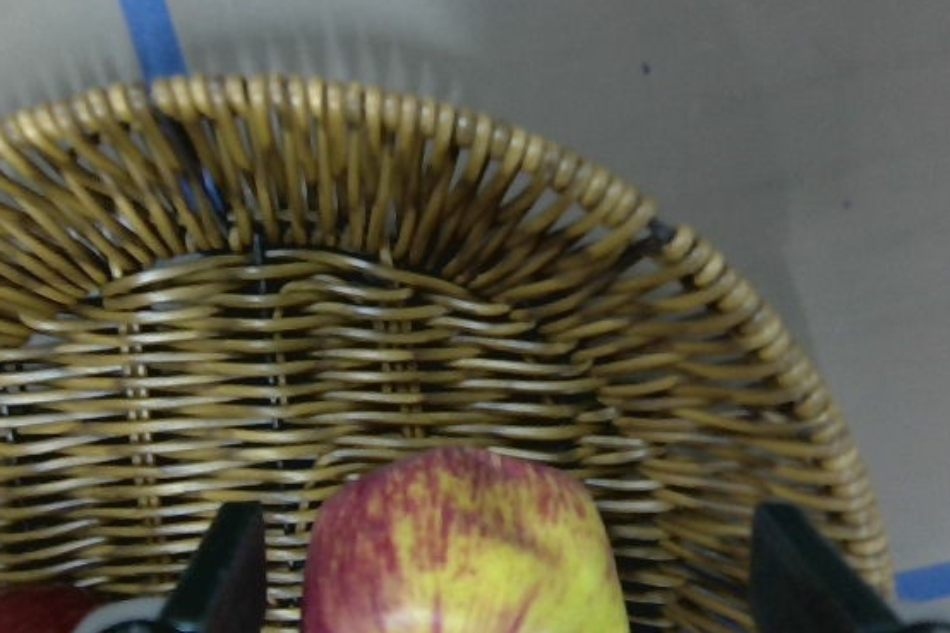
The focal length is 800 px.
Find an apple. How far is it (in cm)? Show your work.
Location: (460, 560)
Edge pixels: (307, 561), (613, 561)
Span in the image = 613 − 307 = 306 px
Physical span ≈ 5.4 cm
Depth = focal length × physical span / span in the image = 800 × 5.4 / 306 = 14.1 cm
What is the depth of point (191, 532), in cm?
19.3
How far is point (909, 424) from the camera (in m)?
0.188
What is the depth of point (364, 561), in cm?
13.3
